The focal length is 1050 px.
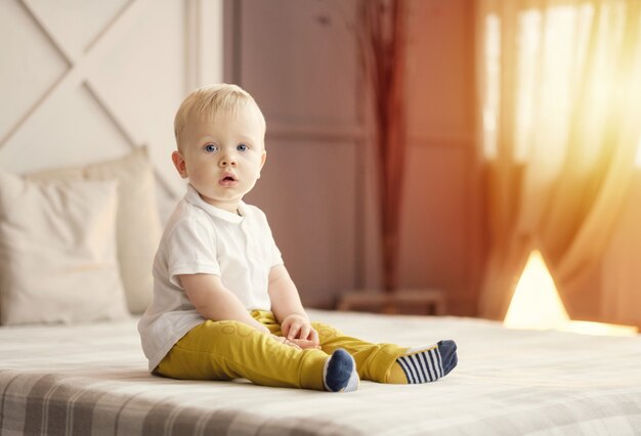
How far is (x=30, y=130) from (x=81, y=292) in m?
0.58

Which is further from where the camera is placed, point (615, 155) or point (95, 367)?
point (615, 155)

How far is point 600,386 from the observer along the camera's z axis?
5.47 ft

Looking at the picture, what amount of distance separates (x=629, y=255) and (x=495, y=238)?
622mm

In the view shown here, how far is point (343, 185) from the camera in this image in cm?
418

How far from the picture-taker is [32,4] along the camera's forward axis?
3.02m

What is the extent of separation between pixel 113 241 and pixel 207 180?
3.85ft

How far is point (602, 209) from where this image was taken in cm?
393

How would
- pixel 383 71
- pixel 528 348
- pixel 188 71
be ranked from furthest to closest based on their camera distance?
pixel 383 71 → pixel 188 71 → pixel 528 348

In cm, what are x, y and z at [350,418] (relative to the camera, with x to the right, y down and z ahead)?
(4, 24, 128)

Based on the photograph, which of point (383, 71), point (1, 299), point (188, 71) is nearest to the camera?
point (1, 299)

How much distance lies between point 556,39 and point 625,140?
1.80 ft

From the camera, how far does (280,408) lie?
4.45 ft

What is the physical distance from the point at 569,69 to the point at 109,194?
2.07 m

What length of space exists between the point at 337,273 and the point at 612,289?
3.49 feet

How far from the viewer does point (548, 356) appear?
2.09 metres

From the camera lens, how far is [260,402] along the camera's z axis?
1406 mm

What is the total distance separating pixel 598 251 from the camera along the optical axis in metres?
3.99

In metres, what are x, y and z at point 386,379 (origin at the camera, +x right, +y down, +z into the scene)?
(0.10, 0.25, 1.65)

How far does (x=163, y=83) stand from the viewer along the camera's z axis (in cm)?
336

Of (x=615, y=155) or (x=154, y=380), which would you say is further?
(x=615, y=155)

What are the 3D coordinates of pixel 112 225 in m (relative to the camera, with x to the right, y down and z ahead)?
(-0.57, 0.02, 2.86)

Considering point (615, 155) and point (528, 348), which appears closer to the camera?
point (528, 348)
